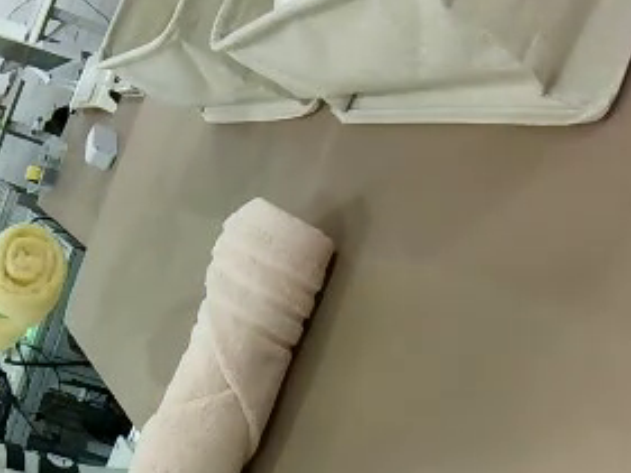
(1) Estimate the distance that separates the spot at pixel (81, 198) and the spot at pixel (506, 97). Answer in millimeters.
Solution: 1841
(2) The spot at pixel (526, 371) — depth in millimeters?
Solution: 365
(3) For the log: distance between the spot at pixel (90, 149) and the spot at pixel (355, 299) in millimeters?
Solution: 1606
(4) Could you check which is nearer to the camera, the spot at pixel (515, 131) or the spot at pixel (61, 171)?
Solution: spot at pixel (515, 131)
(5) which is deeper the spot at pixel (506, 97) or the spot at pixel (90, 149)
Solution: spot at pixel (90, 149)
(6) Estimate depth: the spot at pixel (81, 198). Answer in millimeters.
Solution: 2105
